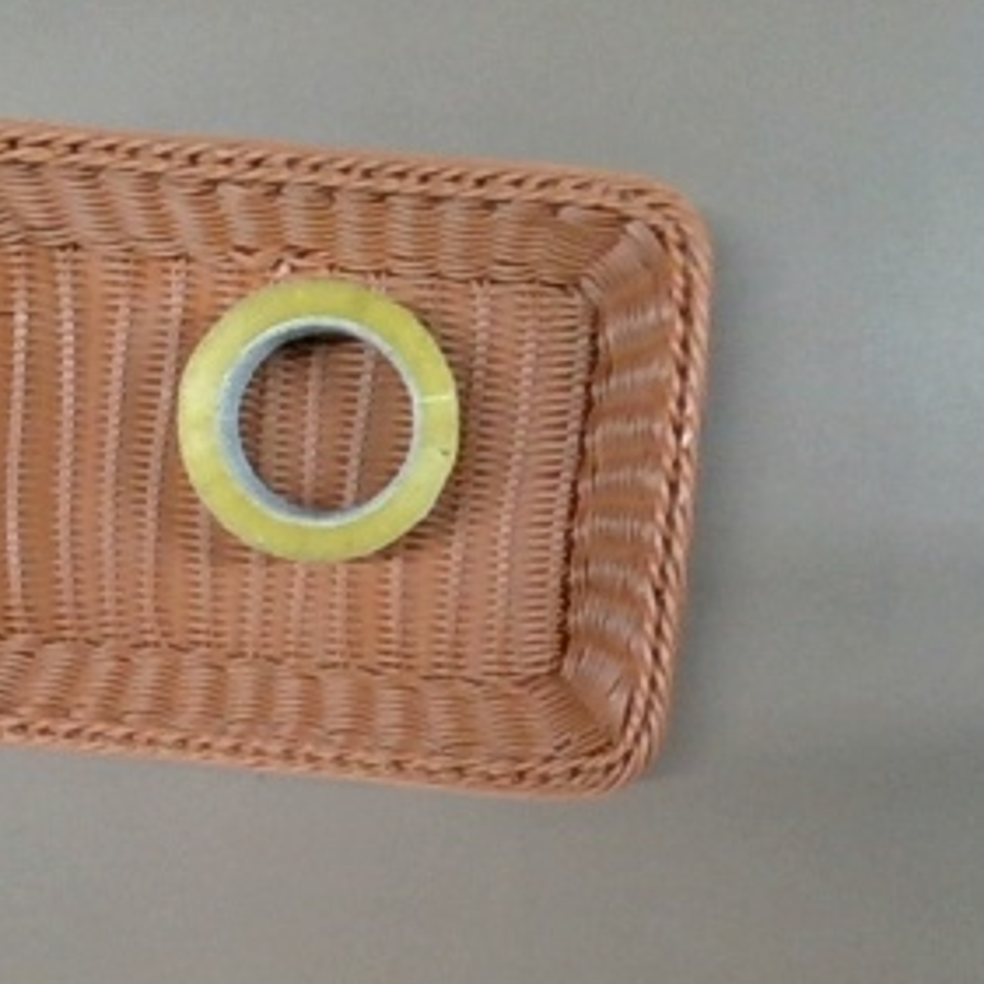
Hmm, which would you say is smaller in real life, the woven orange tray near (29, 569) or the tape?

the tape

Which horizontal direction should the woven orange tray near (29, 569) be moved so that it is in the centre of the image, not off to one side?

right

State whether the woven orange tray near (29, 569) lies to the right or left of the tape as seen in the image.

left

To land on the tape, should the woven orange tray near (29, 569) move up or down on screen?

up

